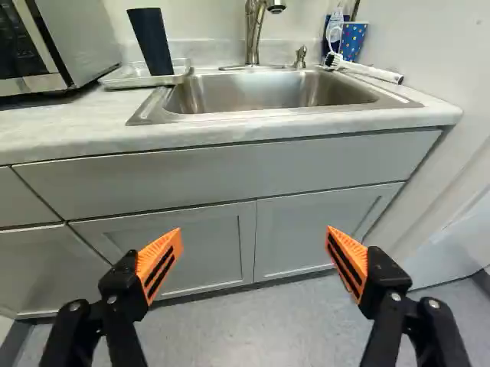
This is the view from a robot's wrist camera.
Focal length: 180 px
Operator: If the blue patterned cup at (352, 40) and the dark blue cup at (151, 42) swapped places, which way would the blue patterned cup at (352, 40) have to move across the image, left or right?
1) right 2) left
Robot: 2
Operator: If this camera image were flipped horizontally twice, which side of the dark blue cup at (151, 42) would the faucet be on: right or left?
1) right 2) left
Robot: 1
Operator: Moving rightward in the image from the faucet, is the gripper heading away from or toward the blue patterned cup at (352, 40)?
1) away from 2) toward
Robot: 2
